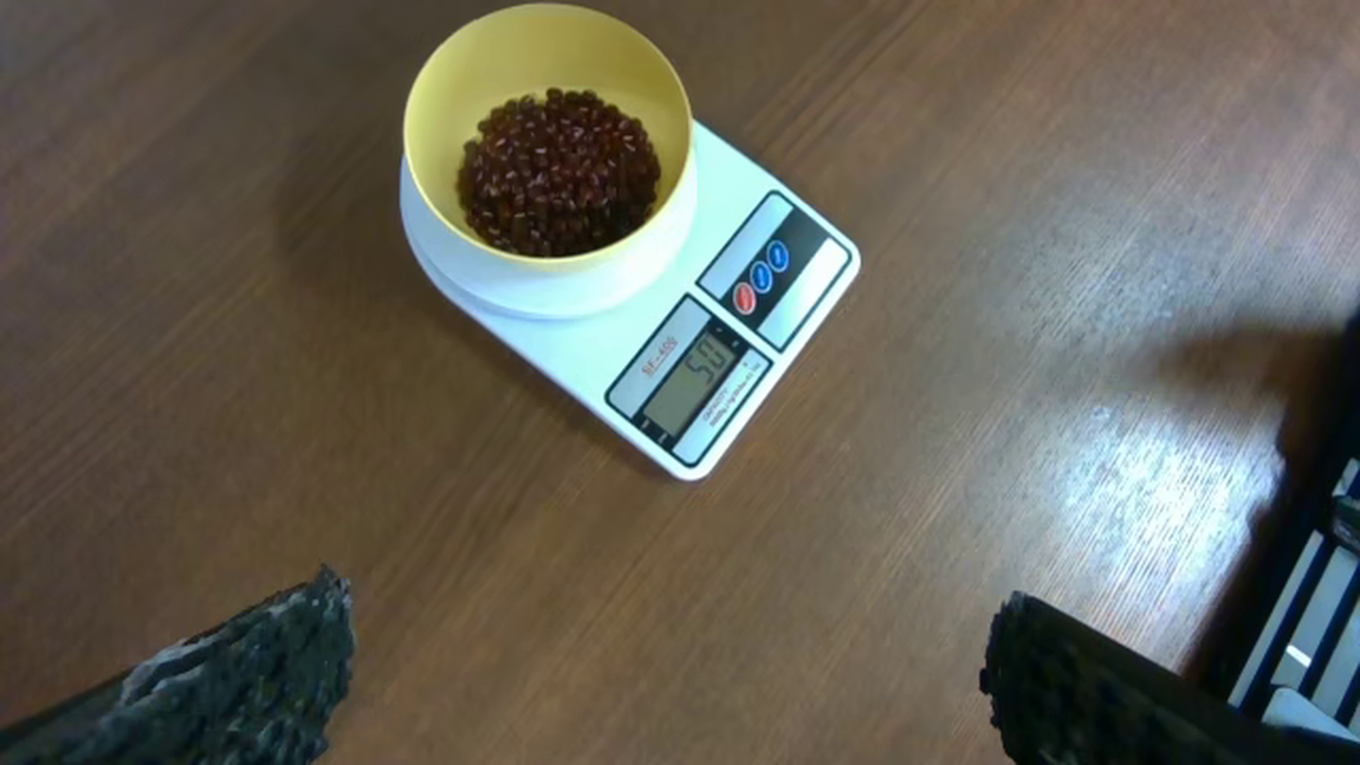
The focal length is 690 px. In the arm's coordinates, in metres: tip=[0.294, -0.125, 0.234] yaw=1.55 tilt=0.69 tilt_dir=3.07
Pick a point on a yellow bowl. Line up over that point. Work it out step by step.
Yellow bowl: at (532, 49)
Spot straight below the gripper: (656, 571)
Error right in the image ≈ -0.062 m
Error up in the image ≈ 0.233 m
Image right, in the arm's axes = (cos(yaw), sin(yaw)) = (cos(1.55), sin(1.55)) = (0.021, 1.000)
Image up, in the arm's axes = (-sin(yaw), cos(yaw)) = (-1.000, 0.021)
Move = error right · image right + error up · image up = -0.062 · (0.021, 1.000) + 0.233 · (-1.000, 0.021) = (-0.234, -0.057) m
New position = tip + move = (0.294, -0.125) + (-0.234, -0.057) = (0.060, -0.182) m
Distance to move = √((-0.234)² + (-0.057)²) = 0.241 m
Already lined up (within 0.02 m)? 0.241 ≥ 0.02, so no
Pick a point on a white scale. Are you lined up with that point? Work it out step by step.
White scale: at (668, 341)
Spot straight below the gripper: (656, 571)
Error right in the image ≈ 0.004 m
Error up in the image ≈ 0.109 m
Image right, in the arm's axes = (cos(yaw), sin(yaw)) = (cos(1.55), sin(1.55)) = (0.021, 1.000)
Image up, in the arm's axes = (-sin(yaw), cos(yaw)) = (-1.000, 0.021)
Move = error right · image right + error up · image up = 0.004 · (0.021, 1.000) + 0.109 · (-1.000, 0.021) = (-0.109, 0.006) m
New position = tip + move = (0.294, -0.125) + (-0.109, 0.006) = (0.185, -0.119) m
Distance to move = √((-0.109)² + 0.006²) = 0.109 m
Lined up (within 0.02 m)? 0.109 ≥ 0.02, so no
